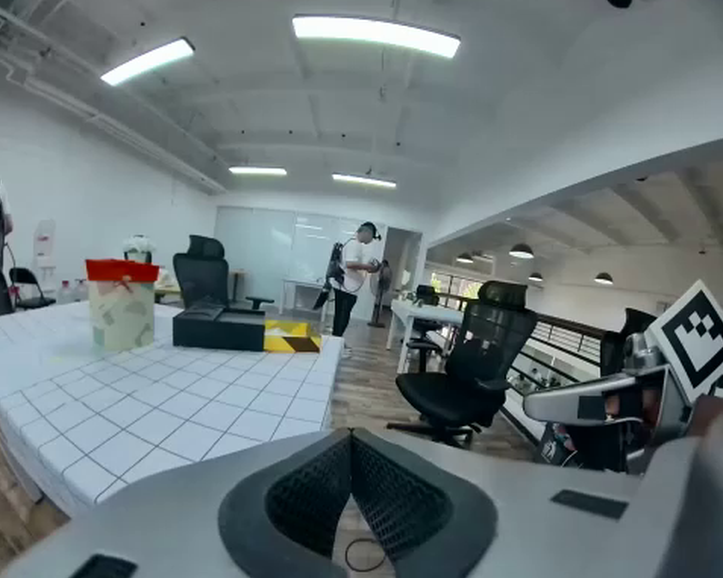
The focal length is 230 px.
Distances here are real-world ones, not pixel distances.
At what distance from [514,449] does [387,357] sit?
75.98 inches

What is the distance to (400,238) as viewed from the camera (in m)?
5.561

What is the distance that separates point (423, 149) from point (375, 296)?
3.239 m

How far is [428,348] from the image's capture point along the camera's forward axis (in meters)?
1.473

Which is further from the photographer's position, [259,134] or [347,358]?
[259,134]

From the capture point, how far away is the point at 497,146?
9.324 feet

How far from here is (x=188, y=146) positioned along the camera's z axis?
3.562 meters

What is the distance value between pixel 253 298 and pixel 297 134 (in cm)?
405.5

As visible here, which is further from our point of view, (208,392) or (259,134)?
(259,134)

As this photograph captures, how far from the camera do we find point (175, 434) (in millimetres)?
222

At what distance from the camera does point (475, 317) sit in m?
1.490

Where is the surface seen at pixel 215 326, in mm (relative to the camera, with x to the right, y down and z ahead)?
(-393, 96, 546)

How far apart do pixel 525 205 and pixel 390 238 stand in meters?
3.417

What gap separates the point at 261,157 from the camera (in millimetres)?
4728

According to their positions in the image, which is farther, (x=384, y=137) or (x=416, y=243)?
(x=416, y=243)

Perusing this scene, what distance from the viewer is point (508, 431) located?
5.243 feet

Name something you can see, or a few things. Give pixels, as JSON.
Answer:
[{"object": "table", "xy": [59, 384]}, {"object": "container", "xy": [123, 310]}]

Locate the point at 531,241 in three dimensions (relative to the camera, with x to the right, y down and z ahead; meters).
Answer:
(3.682, -1.095, 4.404)
